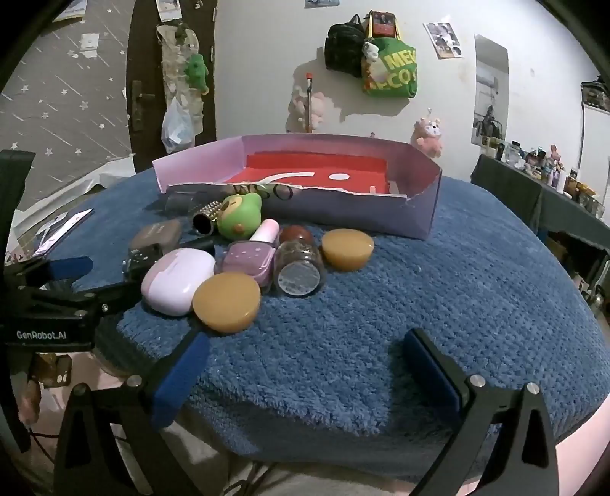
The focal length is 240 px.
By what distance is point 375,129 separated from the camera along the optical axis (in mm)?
1227

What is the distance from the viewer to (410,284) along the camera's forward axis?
0.491 ft

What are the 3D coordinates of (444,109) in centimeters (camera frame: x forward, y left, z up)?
(103.0, -87.1, 97.4)

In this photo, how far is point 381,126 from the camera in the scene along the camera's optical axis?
1.207 m

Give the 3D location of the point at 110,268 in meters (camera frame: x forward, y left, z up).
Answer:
(0.166, 0.187, -0.004)

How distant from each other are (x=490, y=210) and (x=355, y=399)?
37.9 cm

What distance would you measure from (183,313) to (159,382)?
6.2 centimetres

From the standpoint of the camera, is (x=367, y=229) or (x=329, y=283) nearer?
(x=329, y=283)

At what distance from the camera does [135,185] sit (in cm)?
42.2

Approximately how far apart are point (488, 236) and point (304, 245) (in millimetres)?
225

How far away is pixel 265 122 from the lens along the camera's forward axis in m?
1.312

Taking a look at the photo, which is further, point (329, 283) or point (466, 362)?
point (329, 283)

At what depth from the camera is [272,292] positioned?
5.77 inches

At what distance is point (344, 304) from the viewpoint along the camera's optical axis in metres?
0.137

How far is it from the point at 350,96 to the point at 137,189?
1.297 m

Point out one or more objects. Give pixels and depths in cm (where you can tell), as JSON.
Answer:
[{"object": "purple nail polish bottle", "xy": [249, 261], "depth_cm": 14.2}, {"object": "cluttered dark shelf", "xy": [533, 179]}, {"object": "lilac case", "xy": [177, 281], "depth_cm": 12.2}, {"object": "phone", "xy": [63, 229]}, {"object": "glitter jar", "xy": [299, 273], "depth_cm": 13.6}, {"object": "shallow purple box", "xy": [342, 218], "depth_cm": 20.6}]

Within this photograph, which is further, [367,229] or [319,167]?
[319,167]

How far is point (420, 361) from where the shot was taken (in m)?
0.089
